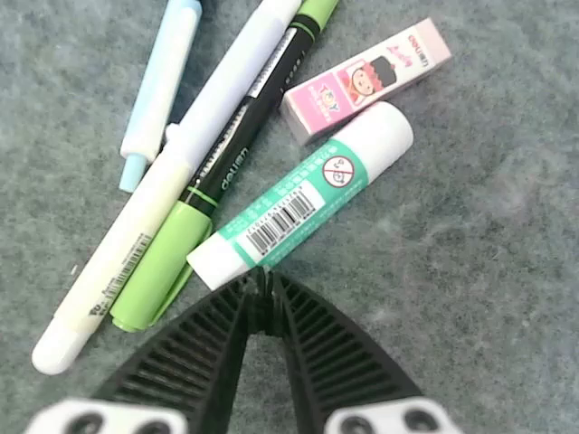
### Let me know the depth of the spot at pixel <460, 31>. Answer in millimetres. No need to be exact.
156mm

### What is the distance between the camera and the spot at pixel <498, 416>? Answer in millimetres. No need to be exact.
148mm

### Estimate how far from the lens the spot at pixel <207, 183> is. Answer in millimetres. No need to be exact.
126mm

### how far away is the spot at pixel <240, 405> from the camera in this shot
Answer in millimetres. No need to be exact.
131mm

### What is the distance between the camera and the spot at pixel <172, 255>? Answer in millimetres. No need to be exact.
126mm

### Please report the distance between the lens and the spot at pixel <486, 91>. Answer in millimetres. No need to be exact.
156mm

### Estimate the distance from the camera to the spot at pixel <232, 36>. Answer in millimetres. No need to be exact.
140mm

